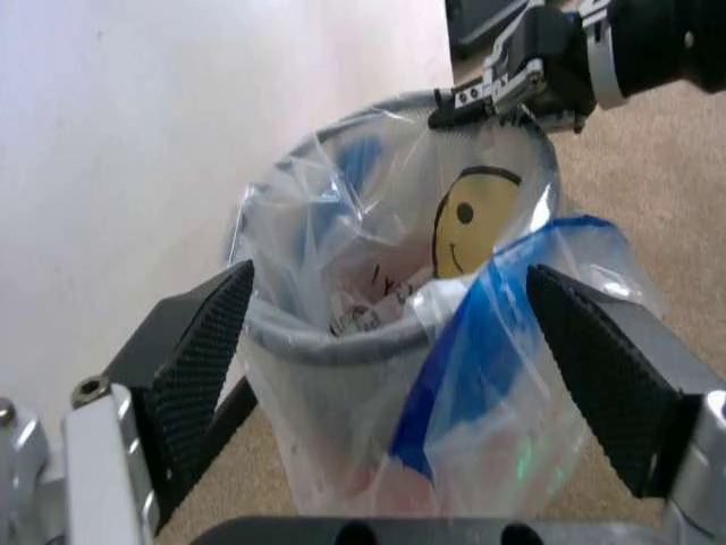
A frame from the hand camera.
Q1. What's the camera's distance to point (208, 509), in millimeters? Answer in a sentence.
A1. The camera sees point (208, 509) at a depth of 544 millimeters.

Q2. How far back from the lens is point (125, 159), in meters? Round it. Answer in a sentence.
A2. Along the camera's viewing axis, point (125, 159) is 0.41 meters out.

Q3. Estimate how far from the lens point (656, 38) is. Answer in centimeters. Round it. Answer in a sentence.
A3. Seen from the camera, point (656, 38) lies at a depth of 20 centimeters.

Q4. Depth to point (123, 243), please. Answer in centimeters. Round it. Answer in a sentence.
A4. From the lens, point (123, 243) is about 42 centimeters away.

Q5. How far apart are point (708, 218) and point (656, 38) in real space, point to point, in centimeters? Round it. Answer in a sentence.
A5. The distance of point (708, 218) from point (656, 38) is about 50 centimeters.

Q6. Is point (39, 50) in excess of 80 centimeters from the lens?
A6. No

